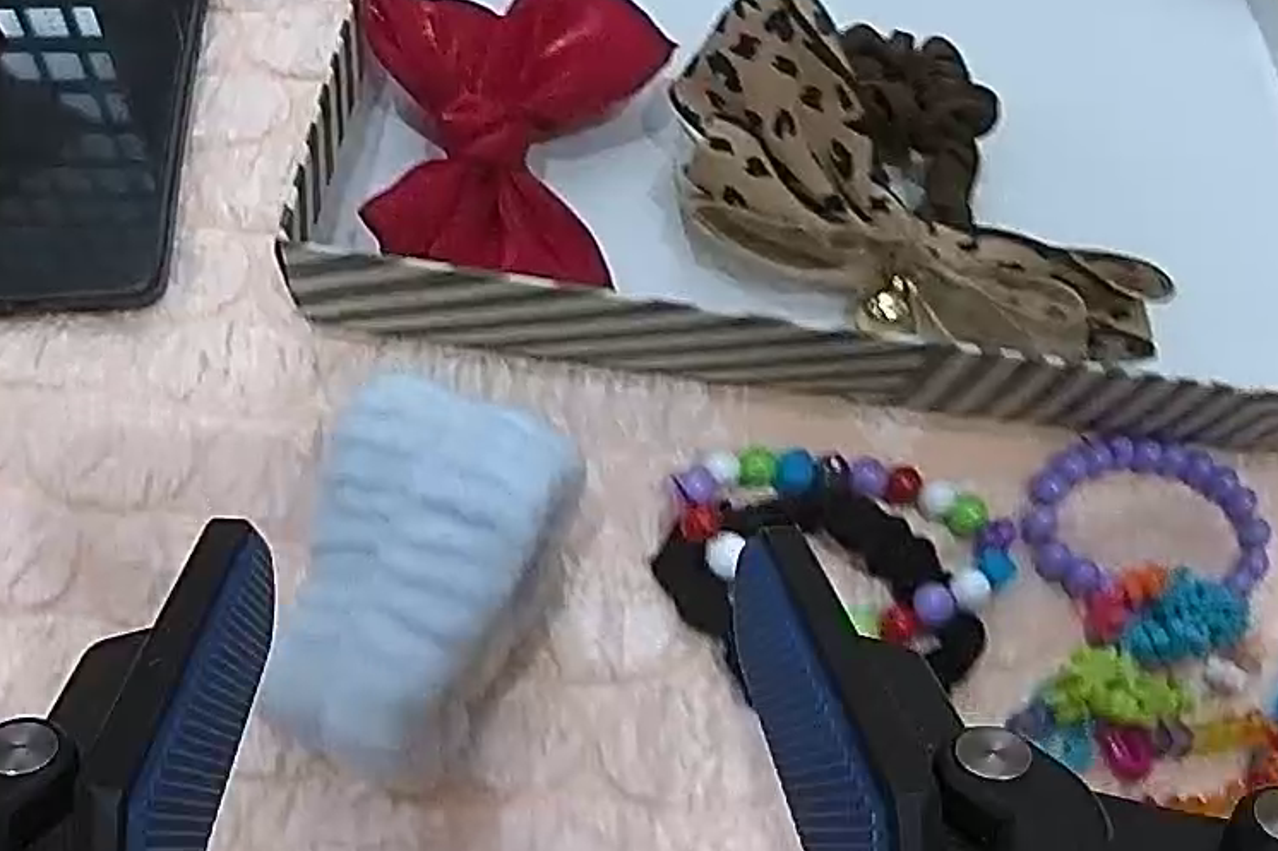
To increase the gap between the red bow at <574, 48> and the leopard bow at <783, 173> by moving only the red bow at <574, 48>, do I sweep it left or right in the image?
left
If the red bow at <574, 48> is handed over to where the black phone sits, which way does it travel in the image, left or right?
left
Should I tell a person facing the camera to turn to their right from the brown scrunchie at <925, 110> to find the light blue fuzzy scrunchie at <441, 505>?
yes
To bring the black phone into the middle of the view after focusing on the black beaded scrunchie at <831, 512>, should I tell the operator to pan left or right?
left
